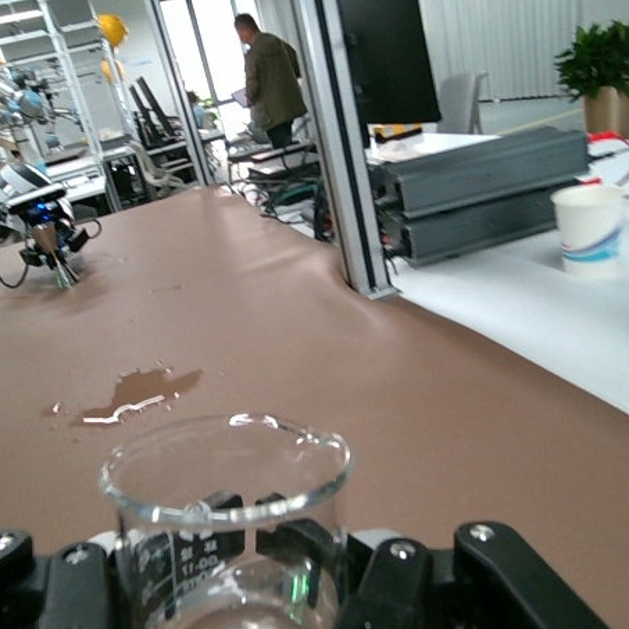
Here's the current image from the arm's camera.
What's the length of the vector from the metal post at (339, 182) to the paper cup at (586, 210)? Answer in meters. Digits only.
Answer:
0.253
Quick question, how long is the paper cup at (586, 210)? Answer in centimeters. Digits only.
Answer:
9.7
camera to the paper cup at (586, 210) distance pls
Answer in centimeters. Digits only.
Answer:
54.2
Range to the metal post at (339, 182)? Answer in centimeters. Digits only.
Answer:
58.0
